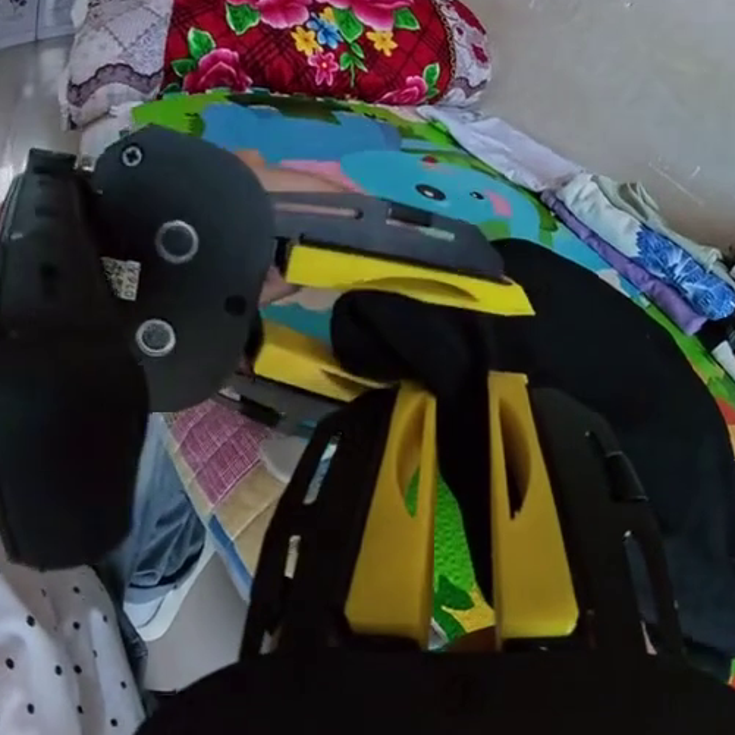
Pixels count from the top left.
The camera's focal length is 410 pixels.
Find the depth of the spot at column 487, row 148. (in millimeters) I'd estimate 1047 millimeters.
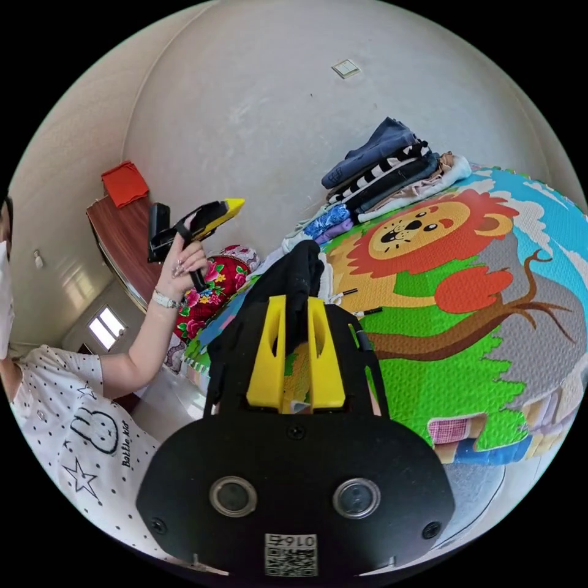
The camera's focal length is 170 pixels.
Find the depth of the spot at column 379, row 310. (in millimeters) I'd estimate 278 millimeters.
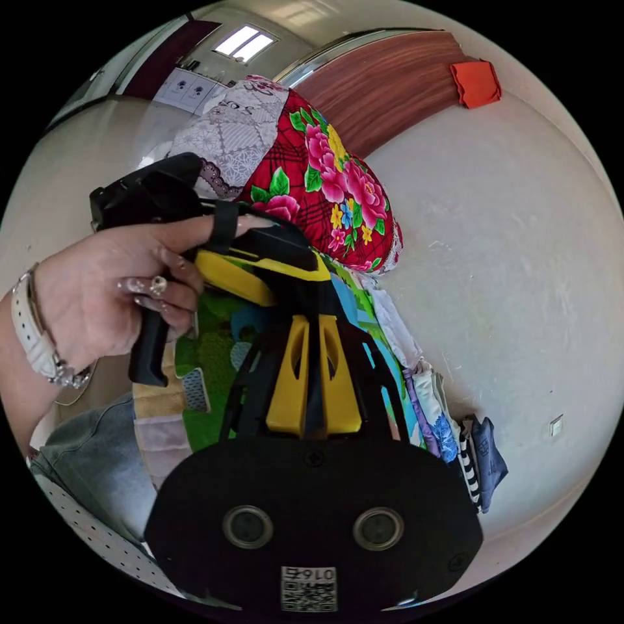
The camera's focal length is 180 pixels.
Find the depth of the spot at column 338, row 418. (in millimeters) I'd estimate 62 millimeters.
